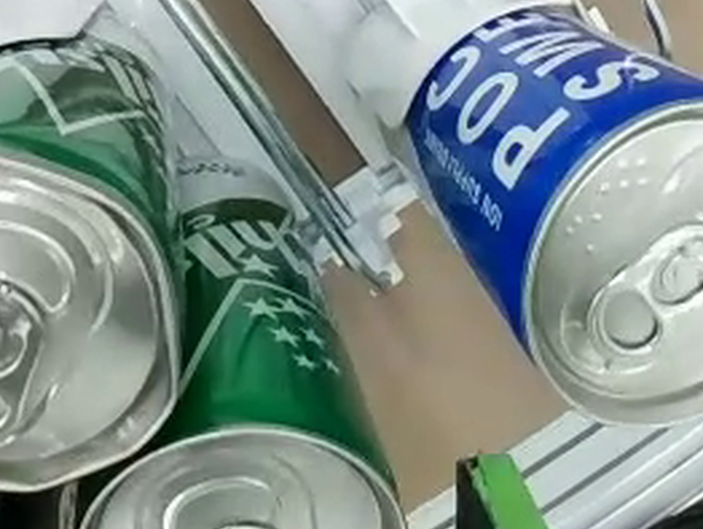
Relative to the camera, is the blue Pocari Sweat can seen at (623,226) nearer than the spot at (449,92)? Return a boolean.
True
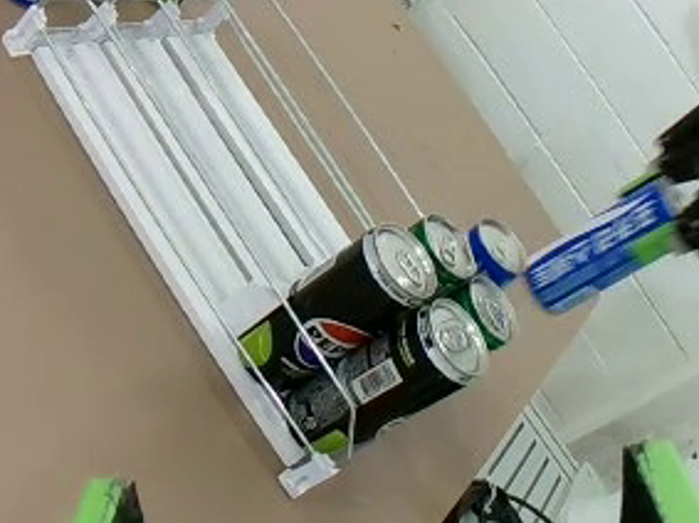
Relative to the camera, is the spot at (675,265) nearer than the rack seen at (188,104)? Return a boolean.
False
